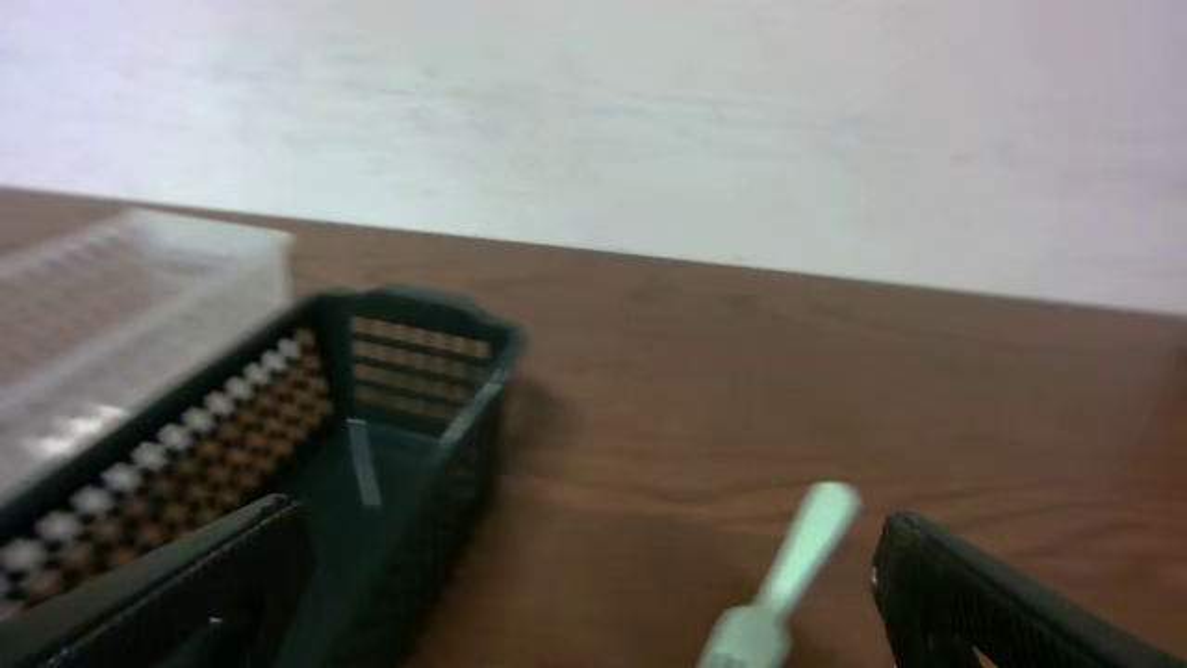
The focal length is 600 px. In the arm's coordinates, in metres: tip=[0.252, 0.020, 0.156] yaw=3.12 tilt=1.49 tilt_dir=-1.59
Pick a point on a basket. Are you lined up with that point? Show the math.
Basket: at (340, 416)
Spot straight below the gripper: below the picture
Gap right in the picture ≈ -0.148 m
Gap up in the picture ≈ 0.222 m
Picture right, in the arm's axes = (cos(yaw), sin(yaw)) = (cos(3.12), sin(3.12)) = (-1.000, 0.022)
Picture up, in the arm's axes = (-sin(yaw), cos(yaw)) = (-0.022, -1.000)
Move = gap right * picture right + gap up * picture up = -0.148 * (-1.000, 0.022) + 0.222 * (-0.022, -1.000) = (0.143, -0.225) m
New position = tip + move = (0.252, 0.020) + (0.143, -0.225) = (0.395, -0.205) m
Distance to move = sqrt(0.143^2 + (-0.225)^2) = 0.267 m
Lined up (within 0.02 m)? 0.267 >= 0.02, so no
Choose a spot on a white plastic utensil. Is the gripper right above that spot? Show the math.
White plastic utensil: at (805, 553)
Spot straight below the gripper: below the picture
Gap right in the picture ≈ 0.113 m
Gap up in the picture ≈ 0.148 m
Picture right, in the arm's axes = (cos(yaw), sin(yaw)) = (cos(3.12), sin(3.12)) = (-1.000, 0.022)
Picture up, in the arm's axes = (-sin(yaw), cos(yaw)) = (-0.022, -1.000)
Move = gap right * picture right + gap up * picture up = 0.113 * (-1.000, 0.022) + 0.148 * (-0.022, -1.000) = (-0.116, -0.146) m
New position = tip + move = (0.252, 0.020) + (-0.116, -0.146) = (0.136, -0.126) m
Distance to move = sqrt((-0.116)^2 + (-0.146)^2) = 0.186 m
Lined up (within 0.02 m)? 0.186 >= 0.02, so no
